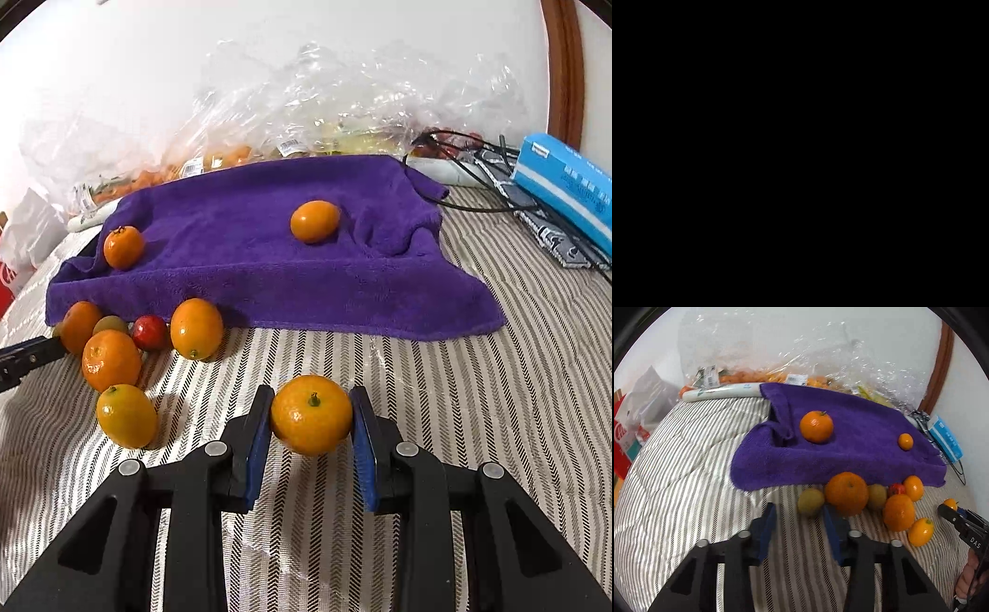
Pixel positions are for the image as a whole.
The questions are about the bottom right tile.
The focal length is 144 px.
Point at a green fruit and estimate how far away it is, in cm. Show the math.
Position in the image: (810, 502)
Edge pixels: (807, 515), (815, 488)
Size in the image = √((815 − 807)² + (515 − 488)²) = 28 px
Real size ≈ 2.5 cm
Distance from the camera = focal length × real size / size in the image = 144 × 2.5 / 28 = 12.9 cm
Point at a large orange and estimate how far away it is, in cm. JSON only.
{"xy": [846, 493], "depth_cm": 11.6}
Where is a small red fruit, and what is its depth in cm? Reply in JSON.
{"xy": [896, 489], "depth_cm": 14.1}
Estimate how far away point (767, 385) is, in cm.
22.5
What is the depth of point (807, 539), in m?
0.114
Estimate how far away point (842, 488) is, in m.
0.119
